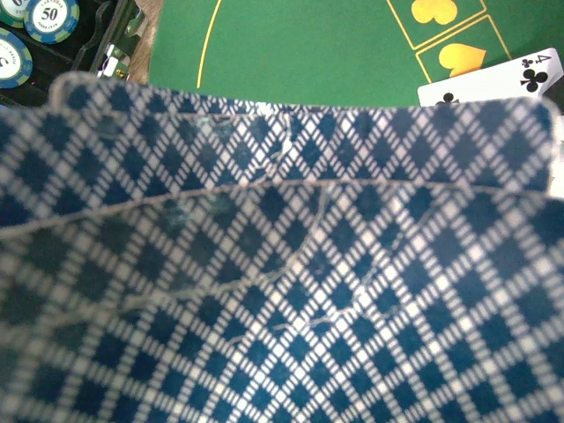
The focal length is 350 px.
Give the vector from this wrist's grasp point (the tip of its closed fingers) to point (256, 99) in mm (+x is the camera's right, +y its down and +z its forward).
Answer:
(-21, -117, 150)

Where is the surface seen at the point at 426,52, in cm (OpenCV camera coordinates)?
(9.7, -11.2, 23.6)

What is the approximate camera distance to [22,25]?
0.766 feet

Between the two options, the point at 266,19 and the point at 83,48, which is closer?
the point at 83,48

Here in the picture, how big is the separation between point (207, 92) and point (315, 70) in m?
0.08

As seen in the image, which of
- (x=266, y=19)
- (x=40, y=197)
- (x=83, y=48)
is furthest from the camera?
(x=266, y=19)

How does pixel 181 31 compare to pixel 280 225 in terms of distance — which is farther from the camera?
pixel 181 31

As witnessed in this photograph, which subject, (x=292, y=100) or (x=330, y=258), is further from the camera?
(x=292, y=100)

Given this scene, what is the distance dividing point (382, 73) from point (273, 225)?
0.23 m

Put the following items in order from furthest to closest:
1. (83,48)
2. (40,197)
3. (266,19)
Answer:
(266,19) → (83,48) → (40,197)

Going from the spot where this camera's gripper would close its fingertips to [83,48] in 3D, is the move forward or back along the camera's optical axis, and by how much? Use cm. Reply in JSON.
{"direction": "forward", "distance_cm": 12.1}

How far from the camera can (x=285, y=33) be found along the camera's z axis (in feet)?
0.79

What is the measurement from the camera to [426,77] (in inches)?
9.33

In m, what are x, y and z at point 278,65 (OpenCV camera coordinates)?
(-0.005, -0.105, 0.243)

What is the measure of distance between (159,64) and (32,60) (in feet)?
0.30

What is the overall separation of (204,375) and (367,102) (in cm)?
23.2

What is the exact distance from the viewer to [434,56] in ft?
0.77

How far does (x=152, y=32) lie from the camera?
0.25 metres

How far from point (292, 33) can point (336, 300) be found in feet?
0.79

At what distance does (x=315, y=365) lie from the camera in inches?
1.71

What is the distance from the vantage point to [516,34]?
23.2cm

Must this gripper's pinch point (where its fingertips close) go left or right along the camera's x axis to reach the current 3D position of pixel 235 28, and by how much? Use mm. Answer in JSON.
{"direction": "left", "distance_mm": 36}

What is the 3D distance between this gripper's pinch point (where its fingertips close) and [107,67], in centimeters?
21.6

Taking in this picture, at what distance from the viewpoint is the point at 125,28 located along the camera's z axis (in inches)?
8.97

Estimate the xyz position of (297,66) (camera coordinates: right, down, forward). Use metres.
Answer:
(0.008, -0.104, 0.242)

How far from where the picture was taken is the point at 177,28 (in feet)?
0.81

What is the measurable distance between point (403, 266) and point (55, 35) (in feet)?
0.93
